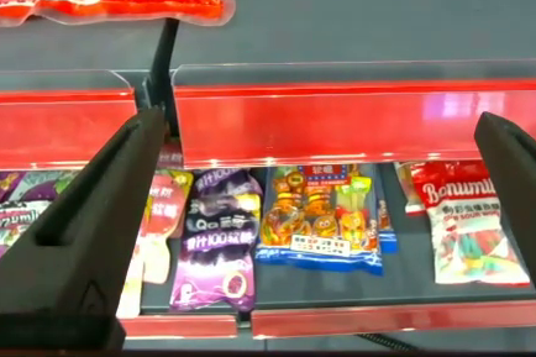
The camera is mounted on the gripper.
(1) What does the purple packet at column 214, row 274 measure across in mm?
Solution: 89 millimetres
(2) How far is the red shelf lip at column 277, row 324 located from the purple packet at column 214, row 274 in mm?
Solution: 93 millimetres
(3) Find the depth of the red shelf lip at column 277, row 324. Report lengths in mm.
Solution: 468 millimetres
